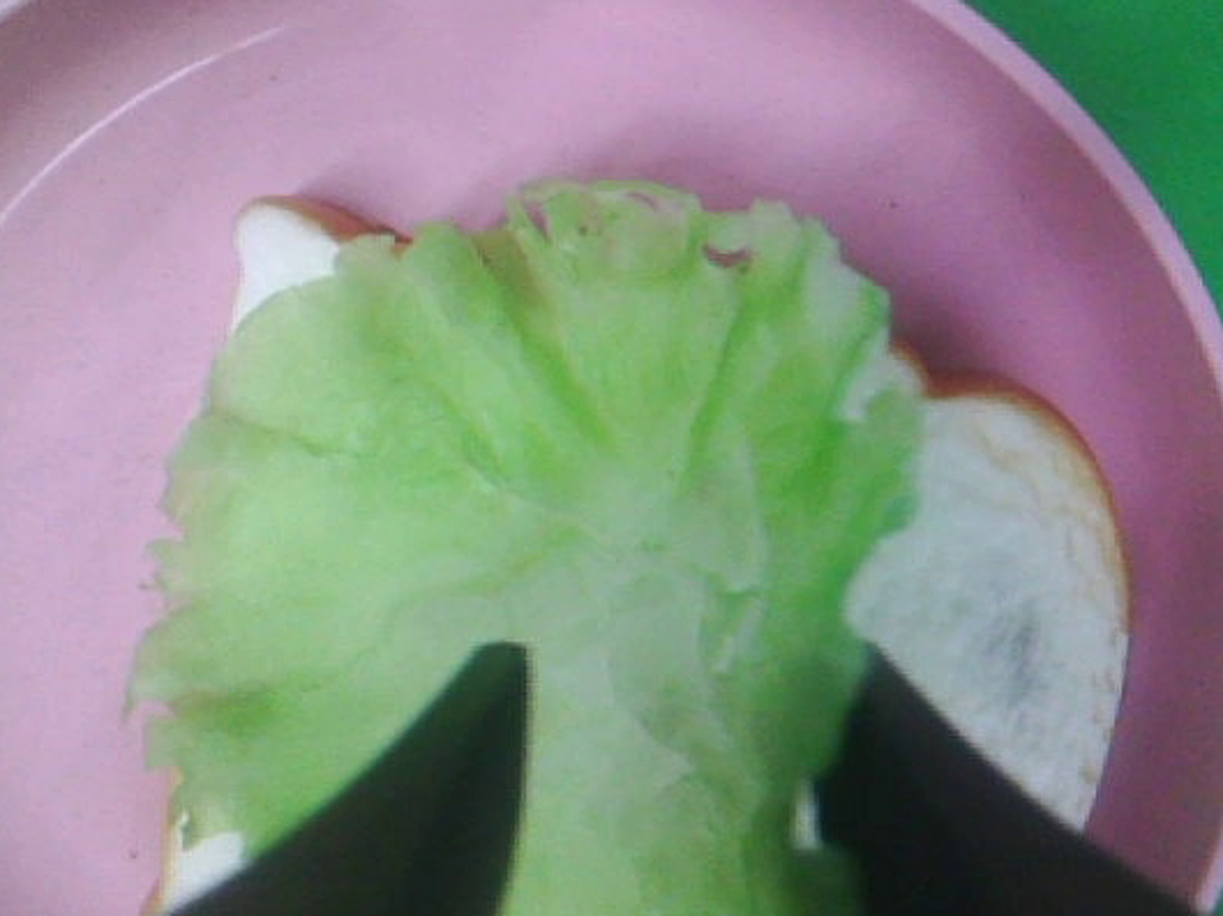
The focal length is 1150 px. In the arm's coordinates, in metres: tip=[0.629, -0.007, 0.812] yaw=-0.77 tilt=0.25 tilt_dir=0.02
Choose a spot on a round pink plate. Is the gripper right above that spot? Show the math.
Round pink plate: at (402, 68)
Where the gripper would land: (673, 730)
Error right in the image: about -0.026 m
Error up in the image: about 0.071 m
Image right, in the arm's axes = (cos(yaw), sin(yaw)) = (cos(-0.77), sin(-0.77)) = (0.718, -0.696)
Image up, in the arm's axes = (-sin(yaw), cos(yaw)) = (0.696, 0.718)
Move = error right * image right + error up * image up = -0.026 * (0.718, -0.696) + 0.071 * (0.696, 0.718) = (0.031, 0.069) m
New position = tip + move = (0.629, -0.007) + (0.031, 0.069) = (0.660, 0.062) m
Distance to move = sqrt(0.031^2 + 0.069^2) = 0.076 m
Lined up (within 0.02 m)? 0.076 >= 0.02, so no
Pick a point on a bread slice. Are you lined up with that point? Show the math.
Bread slice: at (998, 598)
Where the gripper would land: (673, 730)
Error right in the image: about 0.052 m
Error up in the image: about 0.001 m
Image right, in the arm's axes = (cos(yaw), sin(yaw)) = (cos(-0.77), sin(-0.77)) = (0.718, -0.696)
Image up, in the arm's axes = (-sin(yaw), cos(yaw)) = (0.696, 0.718)
Move = error right * image right + error up * image up = 0.052 * (0.718, -0.696) + 0.001 * (0.696, 0.718) = (0.038, -0.035) m
New position = tip + move = (0.629, -0.007) + (0.038, -0.035) = (0.667, -0.042) m
Distance to move = sqrt(0.038^2 + (-0.035)^2) = 0.052 m
Lined up (within 0.02 m)? 0.052 >= 0.02, so no
